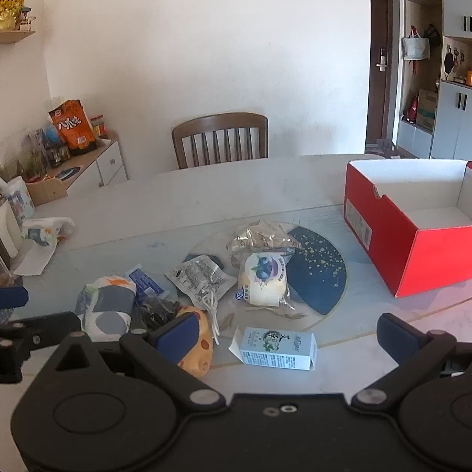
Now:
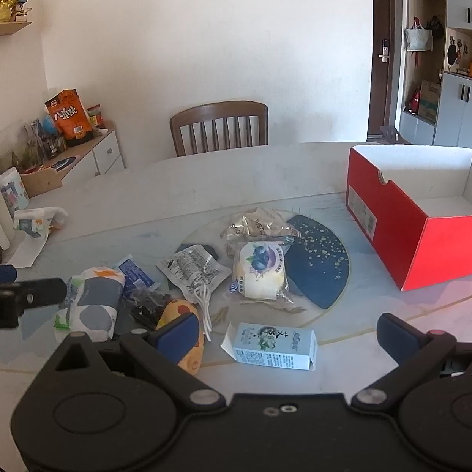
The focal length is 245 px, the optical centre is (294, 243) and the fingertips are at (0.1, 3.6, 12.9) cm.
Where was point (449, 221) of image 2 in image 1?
[439, 233]
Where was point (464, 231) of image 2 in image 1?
[453, 241]
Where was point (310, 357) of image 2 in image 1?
[310, 358]
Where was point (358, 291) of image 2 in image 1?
[356, 298]
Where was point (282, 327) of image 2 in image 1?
[285, 330]
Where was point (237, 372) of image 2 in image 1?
[243, 373]
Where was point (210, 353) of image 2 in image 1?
[219, 355]
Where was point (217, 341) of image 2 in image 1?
[224, 344]
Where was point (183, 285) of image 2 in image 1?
[191, 293]
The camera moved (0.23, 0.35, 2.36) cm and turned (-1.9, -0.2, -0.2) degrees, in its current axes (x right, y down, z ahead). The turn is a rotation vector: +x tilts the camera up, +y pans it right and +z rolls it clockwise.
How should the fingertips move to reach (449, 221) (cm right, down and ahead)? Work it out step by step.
Match in image 1: (439, 233)
Lens distortion: too large to triangulate
Depth ~ 21.6 cm
Right of the camera ~ 16.0 cm
Down from the camera ~ -2.2 cm
From the fingertips = (right, down, depth) - fingertips = (16.0, -2.2, 21.6) - (0.1, 3.6, 12.9) = (15.9, -5.8, 8.7) cm
Is that point where the fingertips would close? no
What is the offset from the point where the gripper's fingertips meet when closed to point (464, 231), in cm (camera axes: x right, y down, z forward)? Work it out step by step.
Match in image 1: (453, 241)
Lens distortion: too large to triangulate
Depth ~ 22.7 cm
Right of the camera ~ 19.1 cm
Down from the camera ~ -1.4 cm
From the fingertips = (right, down, depth) - fingertips = (19.1, -1.4, 22.7) - (0.1, 3.6, 12.9) = (19.0, -5.0, 9.8) cm
Is that point where the fingertips would close? no
